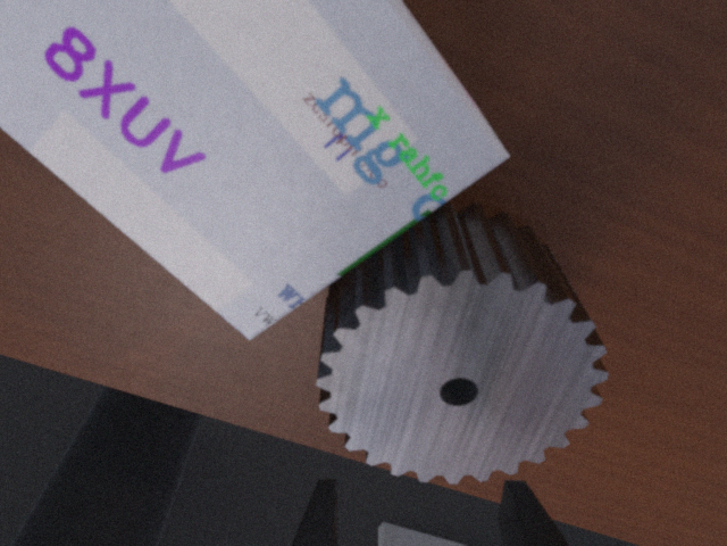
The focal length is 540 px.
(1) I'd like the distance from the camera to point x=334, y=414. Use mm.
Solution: Point x=334, y=414 is at a depth of 92 mm.
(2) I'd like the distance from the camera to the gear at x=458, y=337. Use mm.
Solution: The gear at x=458, y=337 is at a depth of 81 mm.
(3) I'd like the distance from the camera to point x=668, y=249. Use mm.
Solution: Point x=668, y=249 is at a depth of 99 mm.
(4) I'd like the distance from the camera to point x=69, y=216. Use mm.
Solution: Point x=69, y=216 is at a depth of 96 mm.
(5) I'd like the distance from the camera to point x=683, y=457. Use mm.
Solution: Point x=683, y=457 is at a depth of 128 mm.
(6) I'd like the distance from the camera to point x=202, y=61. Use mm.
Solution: Point x=202, y=61 is at a depth of 59 mm.
